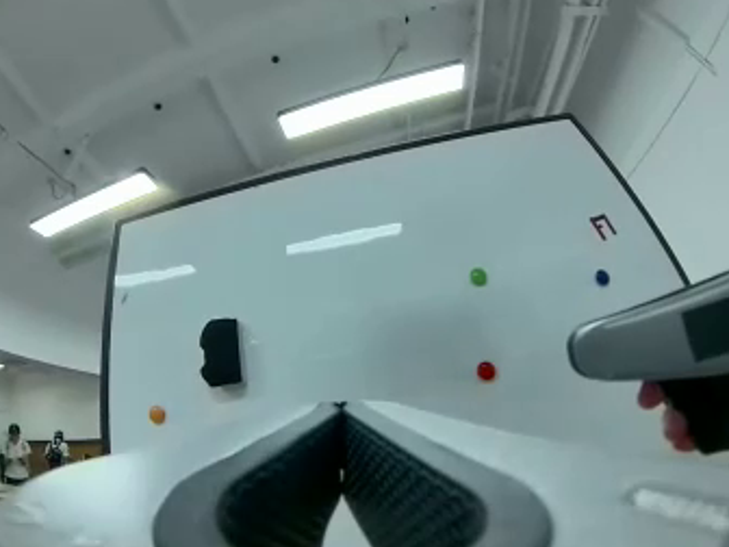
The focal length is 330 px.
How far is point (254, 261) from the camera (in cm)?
61.4
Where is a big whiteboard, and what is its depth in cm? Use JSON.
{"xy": [365, 304], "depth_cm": 54.4}
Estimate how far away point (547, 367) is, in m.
0.44
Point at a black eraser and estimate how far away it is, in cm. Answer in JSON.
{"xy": [218, 352], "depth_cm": 49.6}
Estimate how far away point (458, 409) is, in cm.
43.8
